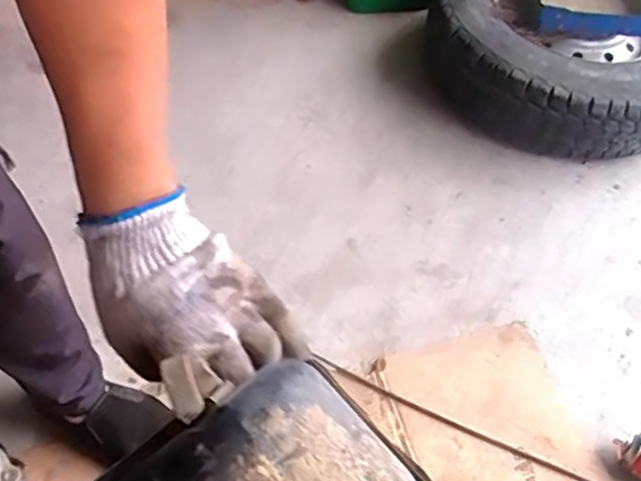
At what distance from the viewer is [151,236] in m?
0.41

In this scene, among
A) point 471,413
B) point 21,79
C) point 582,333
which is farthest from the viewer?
point 21,79

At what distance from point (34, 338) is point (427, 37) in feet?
3.51

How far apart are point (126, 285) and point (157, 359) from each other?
2.02 inches

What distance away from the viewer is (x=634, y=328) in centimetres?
109.4

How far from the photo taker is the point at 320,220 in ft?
3.97

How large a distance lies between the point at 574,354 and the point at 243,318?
80.1 centimetres

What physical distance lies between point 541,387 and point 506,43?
666mm

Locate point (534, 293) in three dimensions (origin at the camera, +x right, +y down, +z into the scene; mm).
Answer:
(380, 94, 1130)

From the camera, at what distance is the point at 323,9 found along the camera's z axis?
5.415 feet

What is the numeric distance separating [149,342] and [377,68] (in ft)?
4.14

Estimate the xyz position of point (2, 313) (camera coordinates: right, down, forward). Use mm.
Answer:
(-345, 80, 707)

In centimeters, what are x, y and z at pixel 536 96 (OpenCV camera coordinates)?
(41.6, -27.6, 123.2)

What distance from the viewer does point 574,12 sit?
1.31 m

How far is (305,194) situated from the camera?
4.125 ft

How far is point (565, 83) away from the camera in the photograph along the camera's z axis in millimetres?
1209

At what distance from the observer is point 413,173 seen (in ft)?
4.24

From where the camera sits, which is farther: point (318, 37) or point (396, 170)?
point (318, 37)

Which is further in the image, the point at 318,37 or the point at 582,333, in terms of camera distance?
the point at 318,37

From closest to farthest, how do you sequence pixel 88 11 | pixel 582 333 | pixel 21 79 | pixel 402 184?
pixel 88 11 < pixel 582 333 < pixel 402 184 < pixel 21 79

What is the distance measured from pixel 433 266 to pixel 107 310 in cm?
82.5

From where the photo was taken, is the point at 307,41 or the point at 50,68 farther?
the point at 307,41

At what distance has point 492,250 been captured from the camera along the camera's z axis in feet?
3.91
